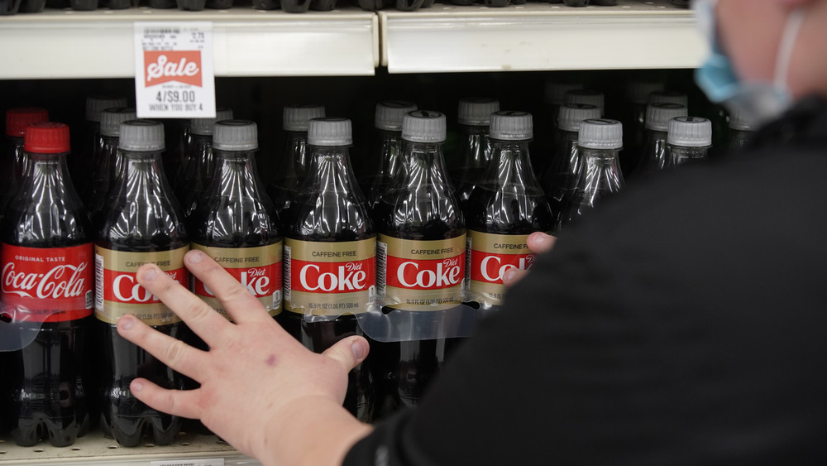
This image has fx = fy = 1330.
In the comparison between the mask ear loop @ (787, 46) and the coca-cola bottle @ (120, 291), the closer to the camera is the mask ear loop.
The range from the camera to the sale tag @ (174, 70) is 85 cm.
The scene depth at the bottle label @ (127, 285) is 92 cm.
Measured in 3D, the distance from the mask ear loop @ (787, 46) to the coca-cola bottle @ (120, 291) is 49 cm.
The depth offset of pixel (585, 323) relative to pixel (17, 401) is -37 cm.
